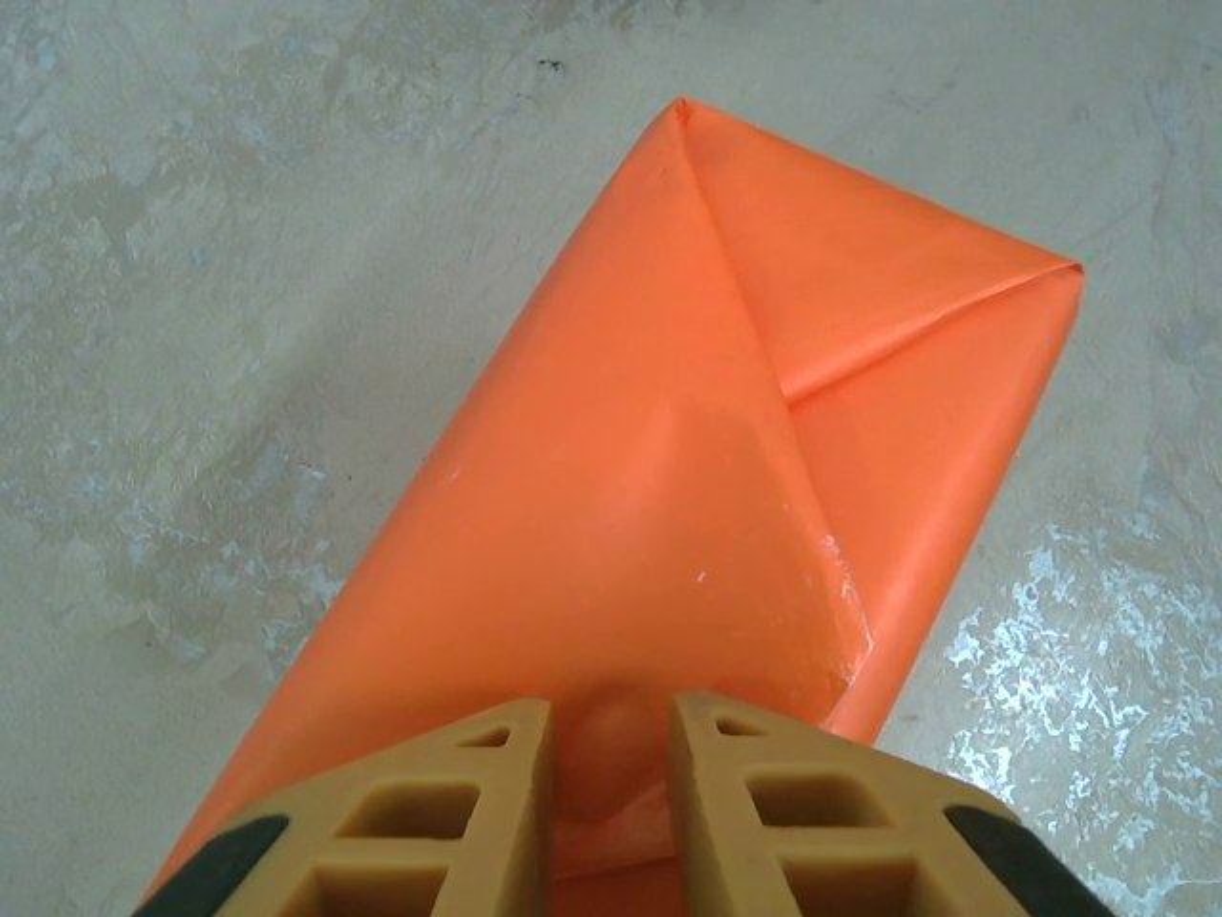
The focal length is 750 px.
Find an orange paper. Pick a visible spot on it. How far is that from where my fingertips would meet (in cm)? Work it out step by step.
Where the fingertips would meet: at (609, 725), depth ≈ 9.4 cm
Orange paper: at (715, 476), depth ≈ 9.3 cm
Forward = object depth - fingertip depth = 9.3 - 9.4 = -0.1 cm
Right of the fingertips ≈ 1.3 cm
Down from the fingertips ≈ -3.1 cm
Total distance = sqrt(forward^2 + right^2 + down^2) = sqrt((-0.1)^2 + 1.3^2 + (-3.1)^2) = 3.4 cm
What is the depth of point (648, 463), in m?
0.094
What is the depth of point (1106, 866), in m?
0.222
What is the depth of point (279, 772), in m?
0.090
